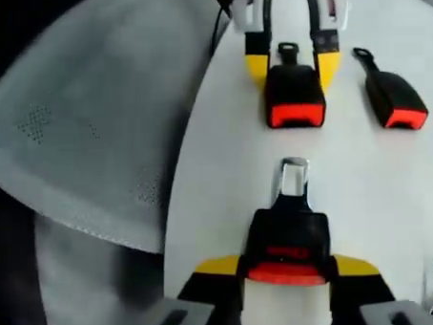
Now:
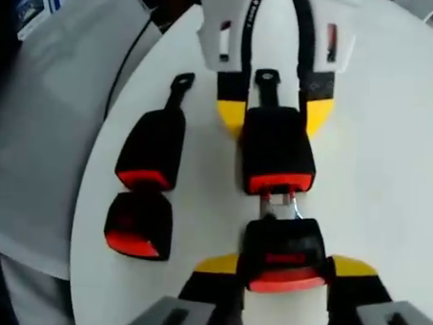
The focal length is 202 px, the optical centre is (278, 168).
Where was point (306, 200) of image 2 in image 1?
[418, 137]
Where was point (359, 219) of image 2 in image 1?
out of view
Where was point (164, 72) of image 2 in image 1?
hidden
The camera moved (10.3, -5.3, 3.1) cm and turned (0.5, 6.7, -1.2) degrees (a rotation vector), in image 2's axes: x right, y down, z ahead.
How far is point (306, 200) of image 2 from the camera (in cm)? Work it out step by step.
In image 1: (418, 137)
Lens distortion: too large to triangulate
Depth ≈ 15.8 cm
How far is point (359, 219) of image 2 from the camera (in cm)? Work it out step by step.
In image 1: out of view, so can't triangulate
Depth ≈ 15.3 cm
